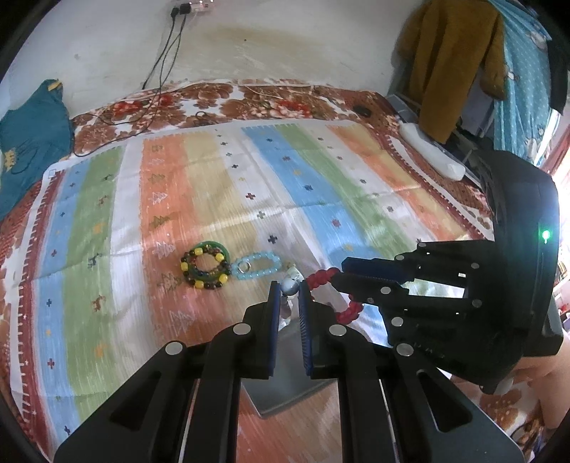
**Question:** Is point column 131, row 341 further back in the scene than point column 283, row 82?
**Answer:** No

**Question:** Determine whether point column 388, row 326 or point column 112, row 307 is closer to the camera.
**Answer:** Point column 388, row 326

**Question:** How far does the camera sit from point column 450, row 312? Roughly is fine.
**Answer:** 89 mm

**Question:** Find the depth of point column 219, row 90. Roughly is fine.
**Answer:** 714 mm

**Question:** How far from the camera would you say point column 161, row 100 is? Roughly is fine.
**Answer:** 638 mm

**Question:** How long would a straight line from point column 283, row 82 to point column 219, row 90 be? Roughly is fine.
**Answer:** 311 mm

